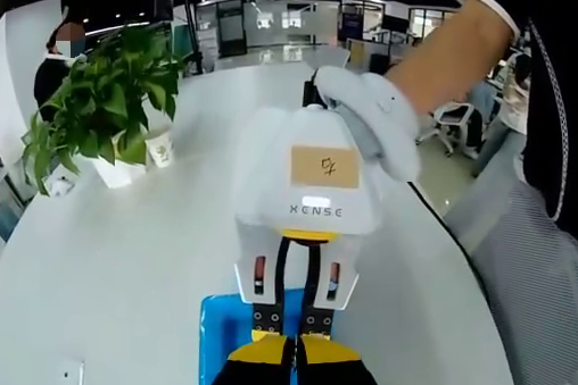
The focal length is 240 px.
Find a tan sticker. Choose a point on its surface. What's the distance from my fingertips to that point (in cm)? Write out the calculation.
Where the fingertips would meet: at (298, 340), depth ≈ 11.6 cm
Tan sticker: at (324, 167), depth ≈ 8.3 cm
Forward = object depth − fingertip depth = 8.3 − 11.6 = -3.3 cm
Right of the fingertips ≈ 0.8 cm
Down from the fingertips ≈ -8.0 cm
Straight-line distance = √(forward² + right² + down²) = √((-3.3)² + 0.8² + (-8.0)²) = 8.7 cm
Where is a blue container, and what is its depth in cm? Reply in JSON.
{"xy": [225, 323], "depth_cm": 25.0}
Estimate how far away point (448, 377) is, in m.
0.191
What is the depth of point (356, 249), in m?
0.156
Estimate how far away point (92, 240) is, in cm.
34.3
